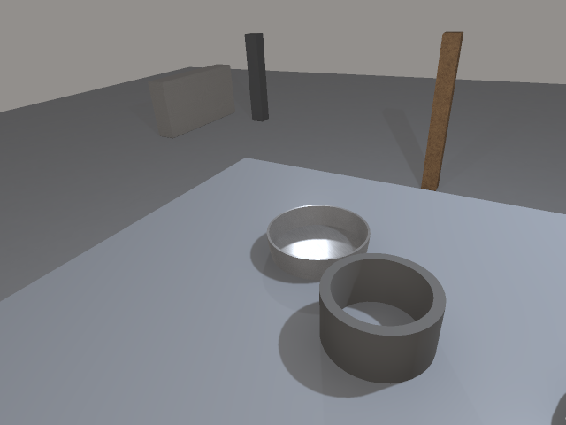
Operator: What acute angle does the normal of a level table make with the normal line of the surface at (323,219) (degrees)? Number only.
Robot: 82
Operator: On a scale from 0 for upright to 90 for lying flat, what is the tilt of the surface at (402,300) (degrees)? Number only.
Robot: 0
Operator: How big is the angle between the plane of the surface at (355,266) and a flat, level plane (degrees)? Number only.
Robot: 89
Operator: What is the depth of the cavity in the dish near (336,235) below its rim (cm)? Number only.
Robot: 2.5
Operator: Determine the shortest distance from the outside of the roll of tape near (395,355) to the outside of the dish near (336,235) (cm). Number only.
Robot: 2.7
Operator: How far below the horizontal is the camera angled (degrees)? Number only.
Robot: 29
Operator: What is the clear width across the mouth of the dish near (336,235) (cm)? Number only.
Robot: 10.5
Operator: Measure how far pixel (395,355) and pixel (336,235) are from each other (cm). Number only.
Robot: 19.6
